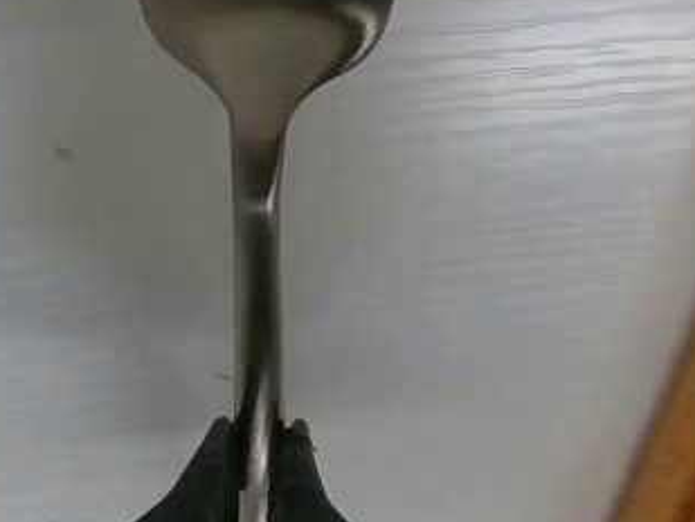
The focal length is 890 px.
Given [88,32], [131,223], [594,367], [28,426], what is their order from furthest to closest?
[594,367] > [28,426] > [131,223] > [88,32]

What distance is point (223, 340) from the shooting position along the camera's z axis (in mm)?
155

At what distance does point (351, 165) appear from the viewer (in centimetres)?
13.9

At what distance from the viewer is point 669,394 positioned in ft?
0.652

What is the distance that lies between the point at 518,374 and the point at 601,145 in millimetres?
54

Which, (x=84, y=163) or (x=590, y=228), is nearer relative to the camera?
(x=84, y=163)

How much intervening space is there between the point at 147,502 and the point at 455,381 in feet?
0.225

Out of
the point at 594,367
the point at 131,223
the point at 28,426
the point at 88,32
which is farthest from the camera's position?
the point at 594,367

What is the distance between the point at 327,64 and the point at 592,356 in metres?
0.100

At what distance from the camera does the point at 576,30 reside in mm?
134

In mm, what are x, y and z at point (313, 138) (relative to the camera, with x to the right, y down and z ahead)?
(-5, -18, 134)

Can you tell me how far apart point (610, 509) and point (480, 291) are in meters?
0.096

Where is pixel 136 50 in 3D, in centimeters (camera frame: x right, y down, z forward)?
(-2.8, -2.8, 11.8)

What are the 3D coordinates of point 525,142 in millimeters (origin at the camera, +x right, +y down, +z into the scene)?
(28, -19, 145)

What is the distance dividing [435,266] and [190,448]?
0.199ft

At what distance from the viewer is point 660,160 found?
154 millimetres

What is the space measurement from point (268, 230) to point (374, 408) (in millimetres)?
59

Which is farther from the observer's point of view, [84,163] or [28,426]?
[28,426]

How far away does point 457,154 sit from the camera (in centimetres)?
14.3

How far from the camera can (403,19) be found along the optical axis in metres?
0.126

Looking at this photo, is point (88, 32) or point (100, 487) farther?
point (100, 487)

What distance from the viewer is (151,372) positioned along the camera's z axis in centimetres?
15.6

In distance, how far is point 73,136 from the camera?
124 mm
